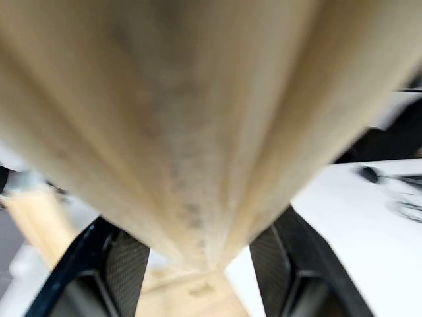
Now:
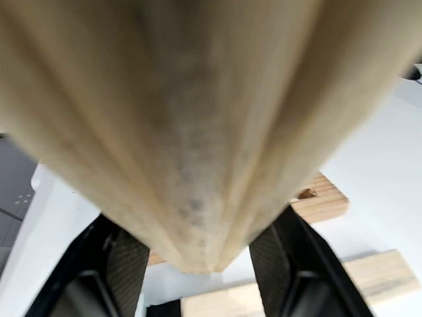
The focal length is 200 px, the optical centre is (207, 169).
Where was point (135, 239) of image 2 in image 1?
on the gripper
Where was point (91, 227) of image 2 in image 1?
on the gripper
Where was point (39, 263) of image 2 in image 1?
out of view
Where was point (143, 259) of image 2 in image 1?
on the gripper
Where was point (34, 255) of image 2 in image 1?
out of view
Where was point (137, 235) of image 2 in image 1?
on the gripper
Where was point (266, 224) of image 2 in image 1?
on the gripper
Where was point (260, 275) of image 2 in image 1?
on the gripper
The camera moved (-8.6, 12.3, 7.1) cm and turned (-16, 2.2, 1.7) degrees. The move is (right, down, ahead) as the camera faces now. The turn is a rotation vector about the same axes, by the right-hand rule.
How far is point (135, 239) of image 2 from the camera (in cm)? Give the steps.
Match in image 1: it moves with the camera, so can't triangulate
Depth by eye ≈ 7.1 cm
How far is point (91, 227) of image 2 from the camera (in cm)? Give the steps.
Match in image 1: it moves with the camera, so can't triangulate
Depth by eye ≈ 6.5 cm
